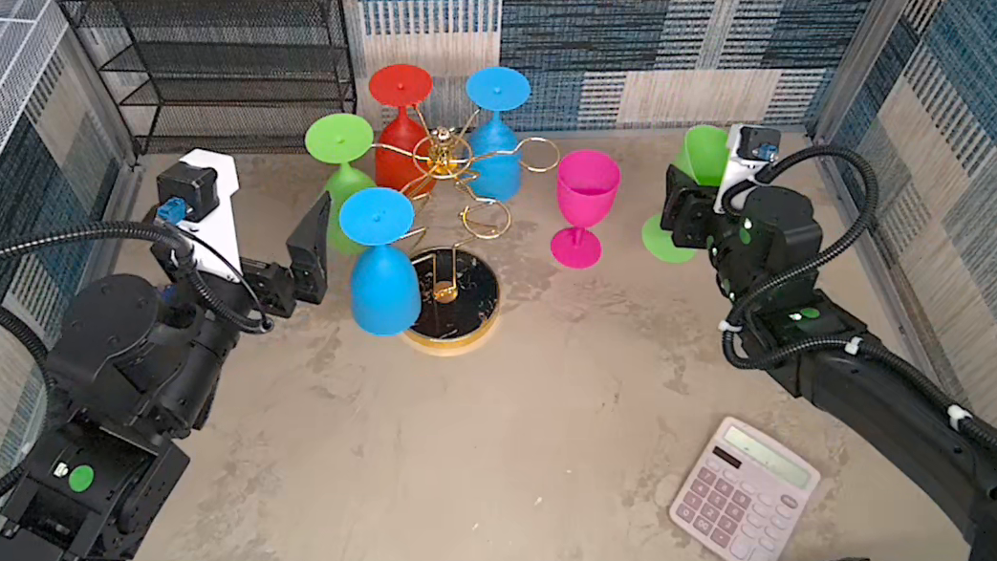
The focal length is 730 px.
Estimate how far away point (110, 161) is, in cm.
122.7
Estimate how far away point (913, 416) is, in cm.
51.3
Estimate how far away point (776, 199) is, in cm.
64.6
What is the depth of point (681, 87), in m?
1.20
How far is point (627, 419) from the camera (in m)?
0.92
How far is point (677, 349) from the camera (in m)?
0.97
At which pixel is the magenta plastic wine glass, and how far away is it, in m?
(587, 183), 0.956 m
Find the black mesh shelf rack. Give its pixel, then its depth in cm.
(165, 27), 109.0 cm
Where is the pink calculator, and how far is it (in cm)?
(742, 476), 84.5 cm
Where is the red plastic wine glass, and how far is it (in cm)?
(401, 157), 79.7 cm
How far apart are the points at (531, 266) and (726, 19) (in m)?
0.48
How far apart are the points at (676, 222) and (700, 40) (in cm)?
48.6
